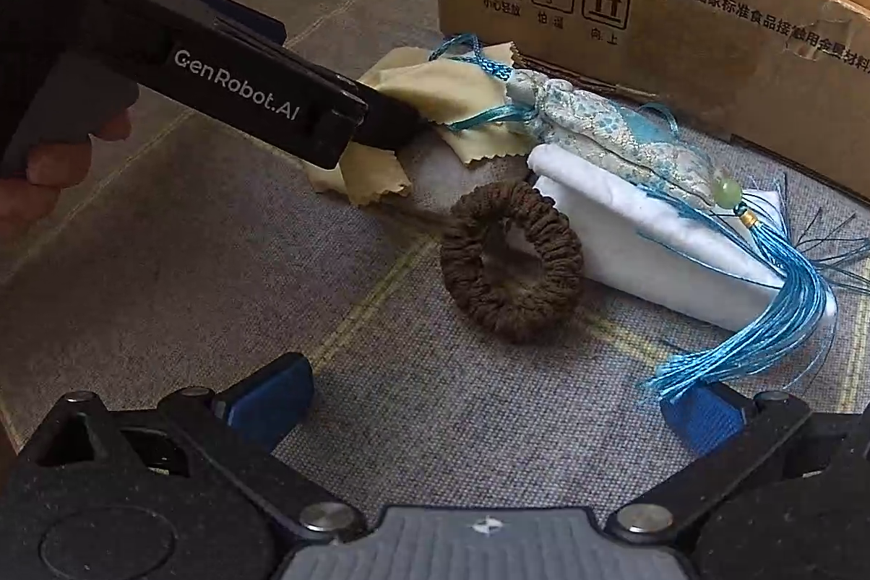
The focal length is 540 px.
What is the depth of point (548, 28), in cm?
22.5
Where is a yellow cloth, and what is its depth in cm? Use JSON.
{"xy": [433, 88], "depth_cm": 18.4}
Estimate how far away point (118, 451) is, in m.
0.07
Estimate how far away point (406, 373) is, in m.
0.15
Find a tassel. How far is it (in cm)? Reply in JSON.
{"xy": [744, 334], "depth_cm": 12.9}
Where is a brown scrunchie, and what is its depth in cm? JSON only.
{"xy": [513, 272], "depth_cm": 16.2}
